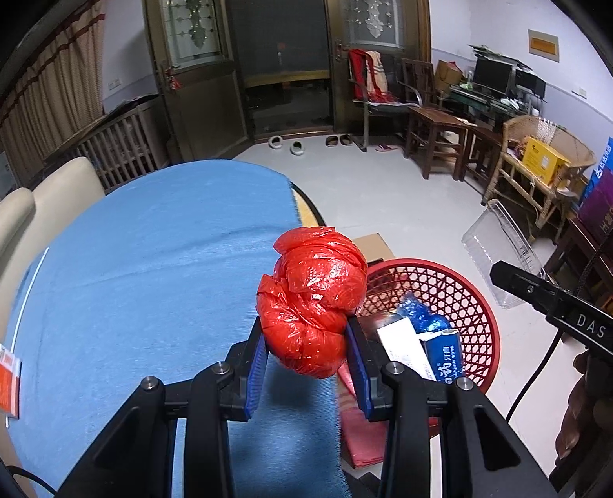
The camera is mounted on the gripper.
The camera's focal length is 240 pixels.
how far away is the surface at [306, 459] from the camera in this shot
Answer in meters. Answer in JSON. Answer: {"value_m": 0.144}
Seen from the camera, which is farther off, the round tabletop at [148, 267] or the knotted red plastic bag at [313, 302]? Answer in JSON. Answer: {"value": "round tabletop"}
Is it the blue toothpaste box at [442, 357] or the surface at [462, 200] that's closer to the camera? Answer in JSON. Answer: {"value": "blue toothpaste box at [442, 357]"}
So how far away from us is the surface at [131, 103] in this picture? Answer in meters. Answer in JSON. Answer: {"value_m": 1.320}
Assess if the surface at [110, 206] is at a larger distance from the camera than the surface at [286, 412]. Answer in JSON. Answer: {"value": true}
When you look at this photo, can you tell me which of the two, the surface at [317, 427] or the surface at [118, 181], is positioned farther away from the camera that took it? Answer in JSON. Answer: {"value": "surface at [118, 181]"}
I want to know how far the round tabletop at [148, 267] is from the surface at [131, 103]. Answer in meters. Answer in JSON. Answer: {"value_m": 2.000}
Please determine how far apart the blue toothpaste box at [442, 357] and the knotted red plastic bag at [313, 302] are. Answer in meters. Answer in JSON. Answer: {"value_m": 0.280}
